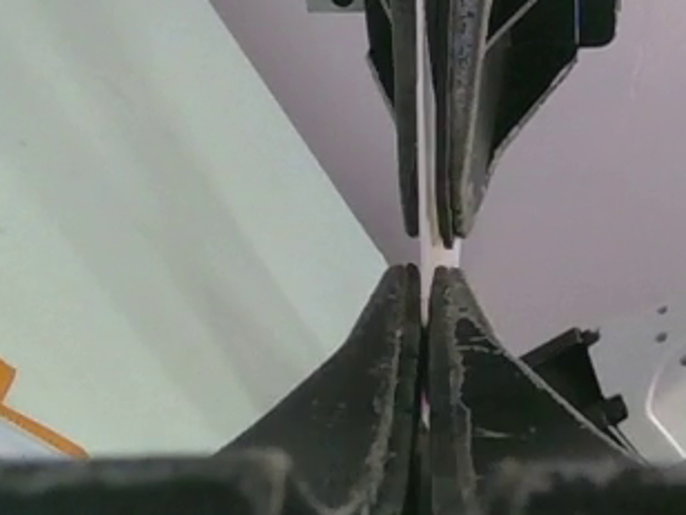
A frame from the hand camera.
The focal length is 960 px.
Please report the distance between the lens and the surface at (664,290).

The camera is 30.6in from the surface at (664,290).

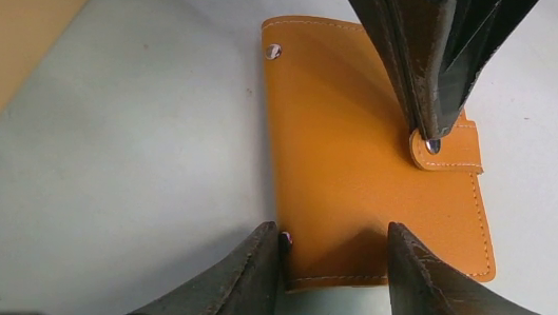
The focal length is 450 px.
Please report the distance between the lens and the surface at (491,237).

The camera is 6.4in from the surface at (491,237).

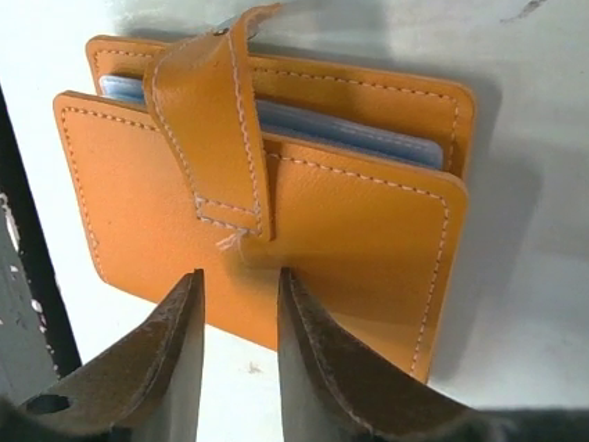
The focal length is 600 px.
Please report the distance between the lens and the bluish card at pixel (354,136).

The camera is 5.2in from the bluish card at pixel (354,136).

